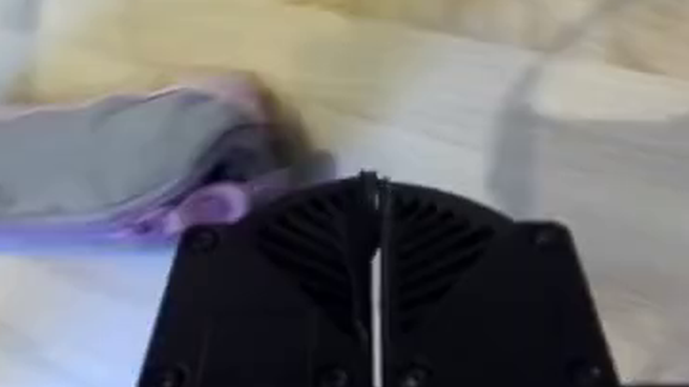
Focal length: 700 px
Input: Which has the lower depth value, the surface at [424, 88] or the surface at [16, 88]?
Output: the surface at [424, 88]
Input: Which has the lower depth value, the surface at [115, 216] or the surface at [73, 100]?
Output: the surface at [115, 216]
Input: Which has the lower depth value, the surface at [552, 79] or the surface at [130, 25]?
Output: the surface at [552, 79]
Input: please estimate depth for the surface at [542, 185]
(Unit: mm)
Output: about 297mm
